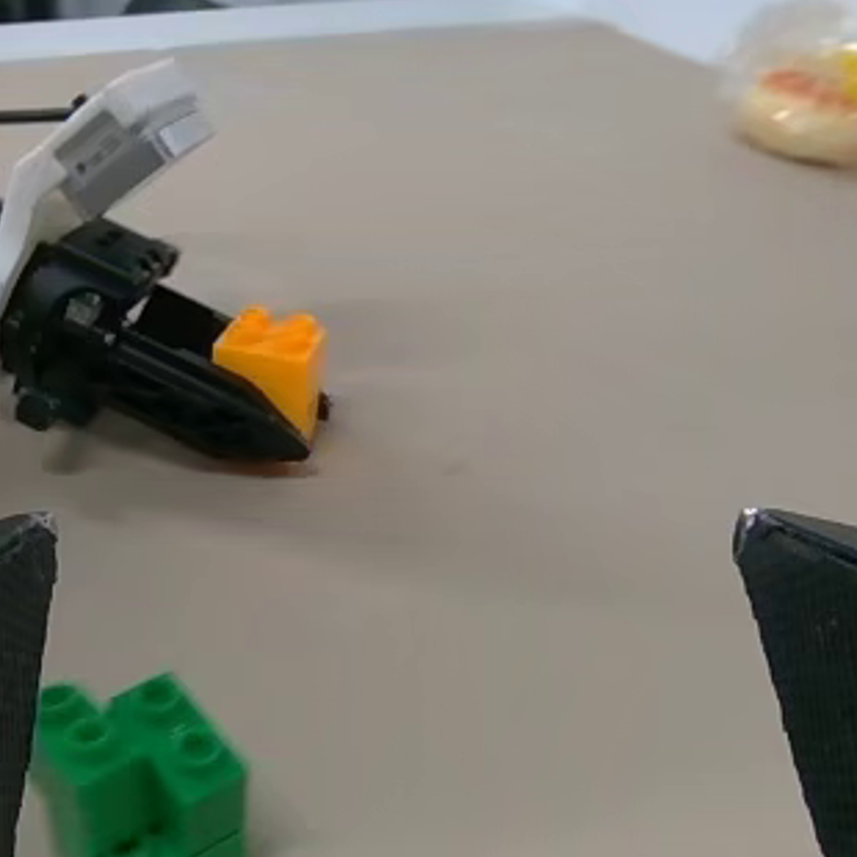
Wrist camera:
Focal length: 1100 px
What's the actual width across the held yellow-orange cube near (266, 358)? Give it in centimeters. 3.6
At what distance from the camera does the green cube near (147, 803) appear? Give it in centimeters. 21.2
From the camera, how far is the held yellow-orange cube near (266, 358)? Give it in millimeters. 348
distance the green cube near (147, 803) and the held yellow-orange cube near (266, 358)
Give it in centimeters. 16.7
